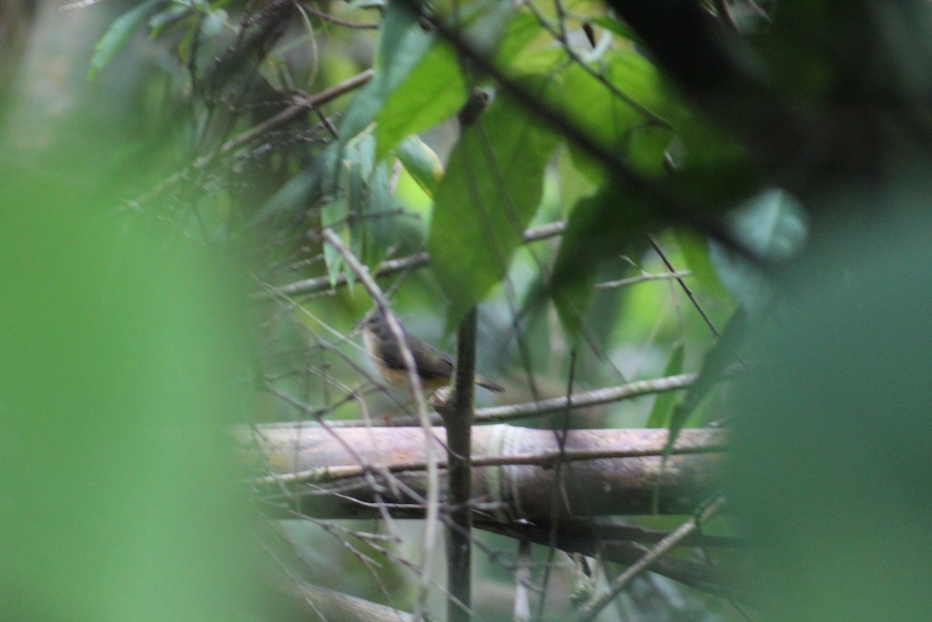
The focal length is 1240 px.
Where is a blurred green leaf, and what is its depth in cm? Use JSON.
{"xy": [488, 201], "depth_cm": 71.5}
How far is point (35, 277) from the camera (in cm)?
48.1
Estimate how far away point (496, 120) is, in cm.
70.7
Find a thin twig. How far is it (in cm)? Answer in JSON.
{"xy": [556, 402], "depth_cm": 113.6}
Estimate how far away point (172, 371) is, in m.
0.487
